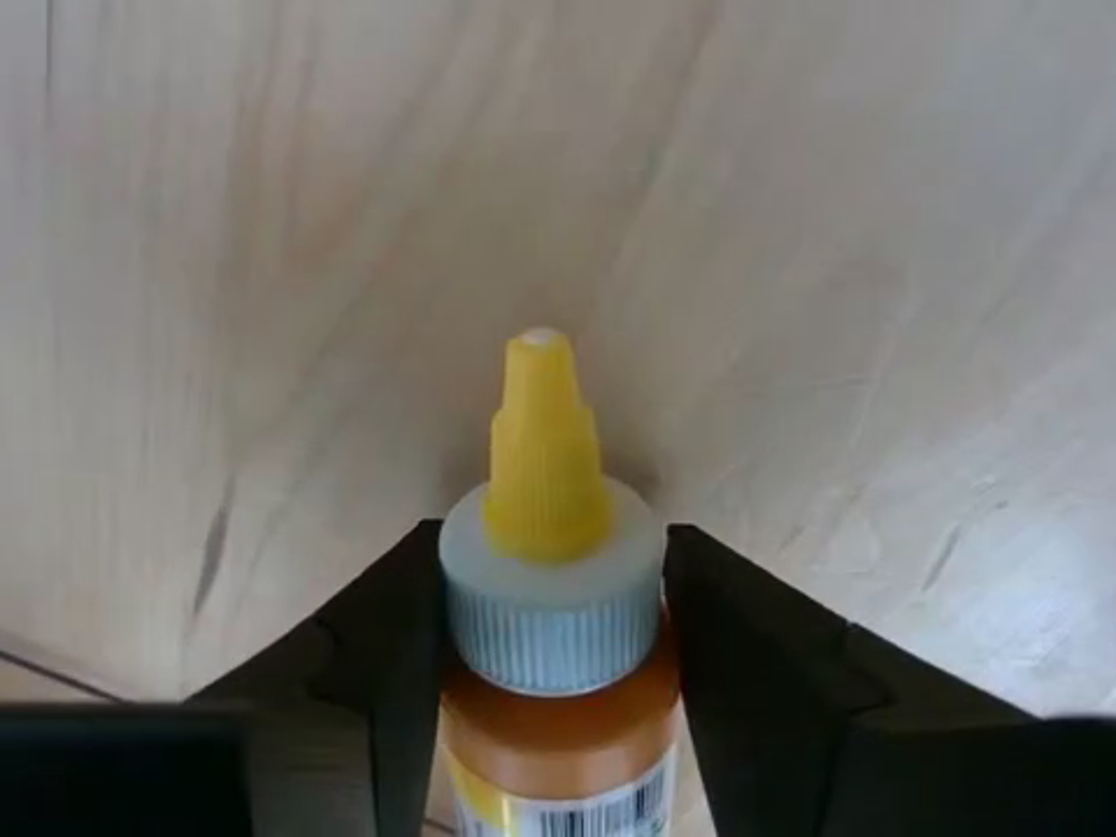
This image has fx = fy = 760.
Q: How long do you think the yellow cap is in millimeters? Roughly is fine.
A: 27
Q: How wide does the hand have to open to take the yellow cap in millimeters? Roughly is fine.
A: 12
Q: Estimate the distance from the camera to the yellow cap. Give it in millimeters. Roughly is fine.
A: 86
